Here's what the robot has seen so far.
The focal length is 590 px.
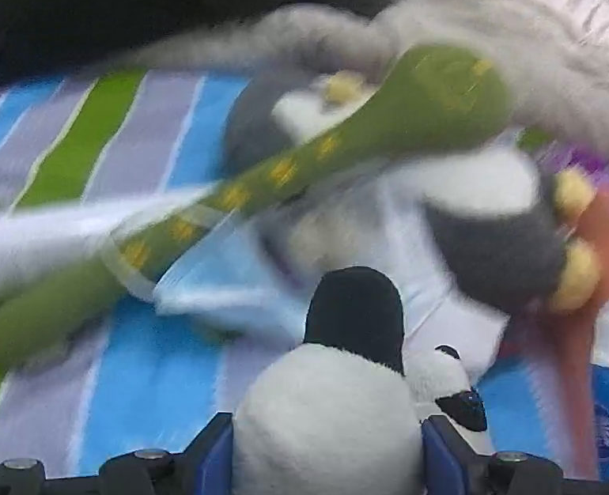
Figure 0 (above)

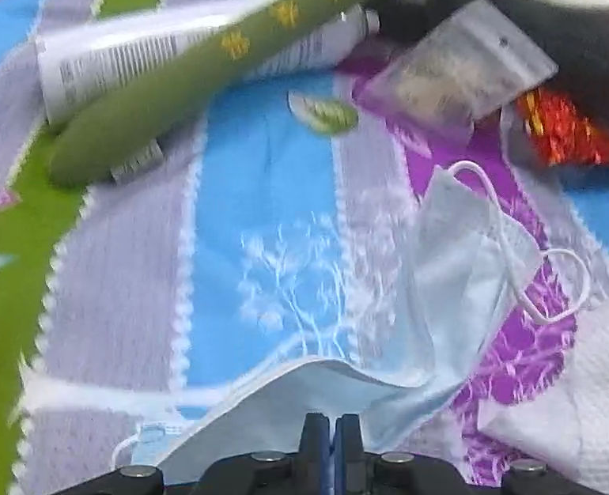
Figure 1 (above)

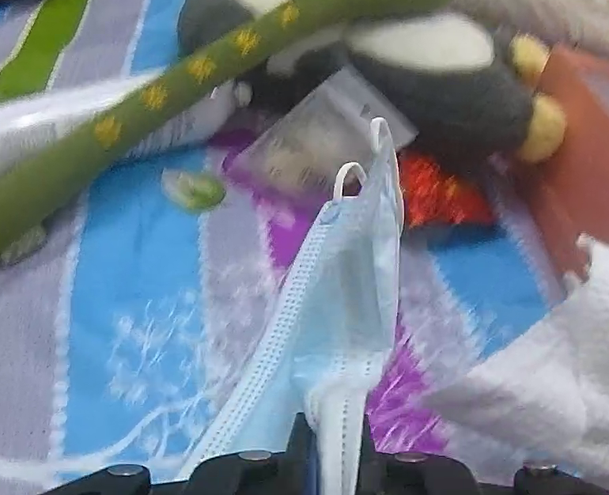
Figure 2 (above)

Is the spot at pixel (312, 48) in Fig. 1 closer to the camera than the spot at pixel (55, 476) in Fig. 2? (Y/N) N.
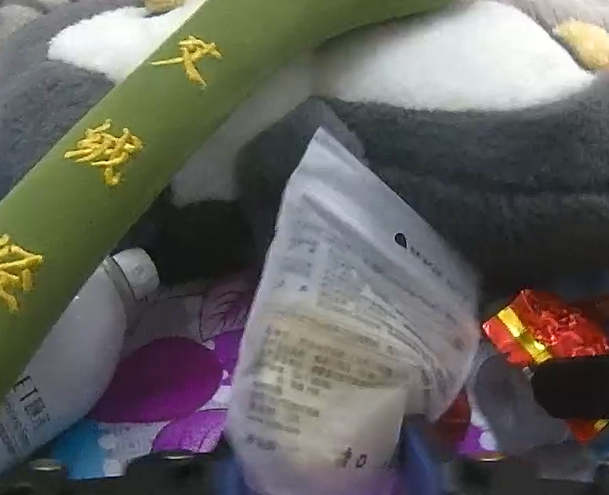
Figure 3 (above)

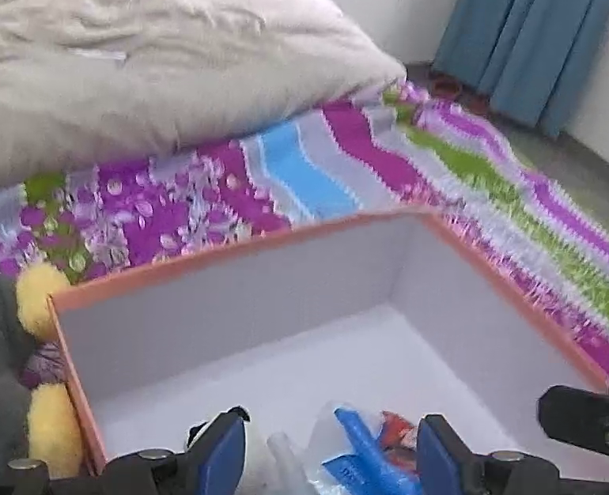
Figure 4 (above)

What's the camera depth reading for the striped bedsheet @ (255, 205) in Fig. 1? About 308 mm.
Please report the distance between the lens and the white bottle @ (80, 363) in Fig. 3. About 156 mm.
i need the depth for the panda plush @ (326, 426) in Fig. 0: About 126 mm.
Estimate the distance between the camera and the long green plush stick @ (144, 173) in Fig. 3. About 140 mm.
